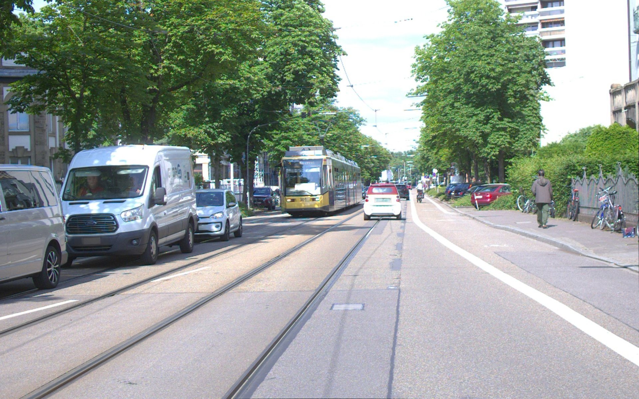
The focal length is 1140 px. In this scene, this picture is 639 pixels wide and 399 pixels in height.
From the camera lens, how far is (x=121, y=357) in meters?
10.2

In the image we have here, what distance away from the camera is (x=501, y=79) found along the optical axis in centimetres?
7013

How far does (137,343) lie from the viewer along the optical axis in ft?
36.6

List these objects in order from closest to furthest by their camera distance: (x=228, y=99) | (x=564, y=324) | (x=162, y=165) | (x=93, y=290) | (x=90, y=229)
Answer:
(x=564, y=324), (x=93, y=290), (x=90, y=229), (x=162, y=165), (x=228, y=99)

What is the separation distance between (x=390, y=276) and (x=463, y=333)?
6.88m

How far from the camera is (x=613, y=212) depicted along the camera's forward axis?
28.5 meters

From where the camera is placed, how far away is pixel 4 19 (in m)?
27.7

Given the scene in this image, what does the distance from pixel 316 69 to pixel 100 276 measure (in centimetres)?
5821

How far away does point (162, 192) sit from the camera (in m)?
23.0

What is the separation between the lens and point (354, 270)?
19625mm

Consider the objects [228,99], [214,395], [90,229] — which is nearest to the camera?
[214,395]

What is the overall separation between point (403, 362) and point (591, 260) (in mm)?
12189

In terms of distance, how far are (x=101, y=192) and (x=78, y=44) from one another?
14326 millimetres

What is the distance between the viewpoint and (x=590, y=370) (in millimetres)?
9126

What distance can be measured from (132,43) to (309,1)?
35.9m

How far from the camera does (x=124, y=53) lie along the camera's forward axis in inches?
1450

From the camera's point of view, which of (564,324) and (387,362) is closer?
(387,362)

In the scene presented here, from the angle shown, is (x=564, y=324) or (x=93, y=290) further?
(x=93, y=290)

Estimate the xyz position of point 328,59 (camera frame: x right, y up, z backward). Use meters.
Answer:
(0.69, 8.24, -69.64)

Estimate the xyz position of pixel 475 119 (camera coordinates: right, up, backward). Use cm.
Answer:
(994, 471, -7155)

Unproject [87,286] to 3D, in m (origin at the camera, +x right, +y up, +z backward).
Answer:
(-3.58, -1.41, -17.75)

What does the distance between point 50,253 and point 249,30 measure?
88.9 ft

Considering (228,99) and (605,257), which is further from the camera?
(228,99)
